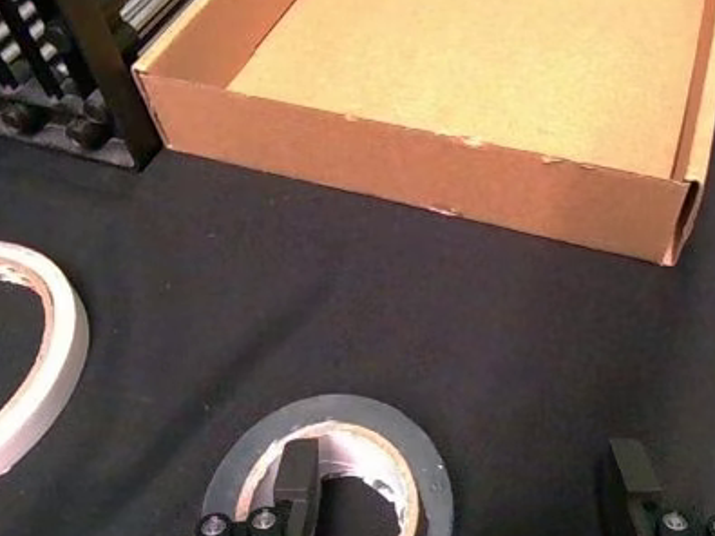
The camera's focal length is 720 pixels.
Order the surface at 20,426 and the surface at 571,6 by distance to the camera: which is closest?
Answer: the surface at 20,426
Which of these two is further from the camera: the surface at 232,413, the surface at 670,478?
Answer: the surface at 232,413
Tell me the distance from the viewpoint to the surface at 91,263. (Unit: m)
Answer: 0.263 meters
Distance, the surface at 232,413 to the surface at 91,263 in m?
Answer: 0.085 meters
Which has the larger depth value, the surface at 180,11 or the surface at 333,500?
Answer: the surface at 180,11
